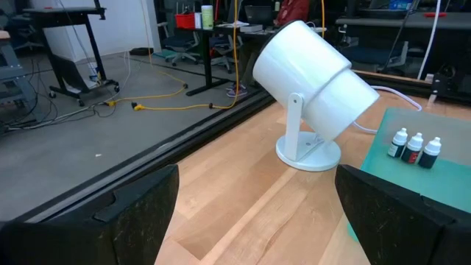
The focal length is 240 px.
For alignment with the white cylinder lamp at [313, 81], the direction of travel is right.
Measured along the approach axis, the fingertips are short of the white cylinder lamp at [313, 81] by 20.6 centimeters.
